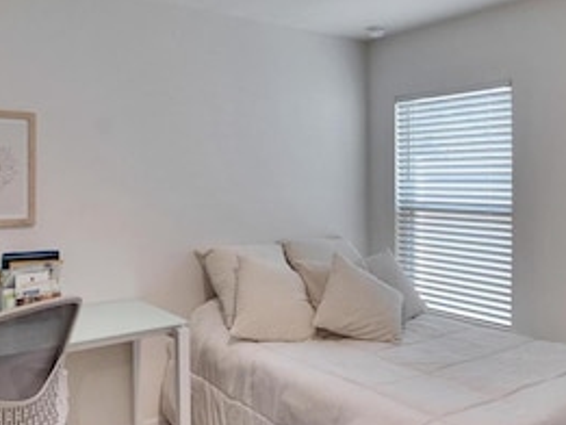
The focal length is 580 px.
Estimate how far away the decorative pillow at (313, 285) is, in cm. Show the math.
Opposite edges: (292, 260), (316, 308)
Physical size ≈ 29.0 cm
Apparent size = √((316 − 292)² + (308 − 260)²) = 54 px
Distance = focal length × physical size / apparent size = 580 × 29.0 / 54 = 311.5 cm
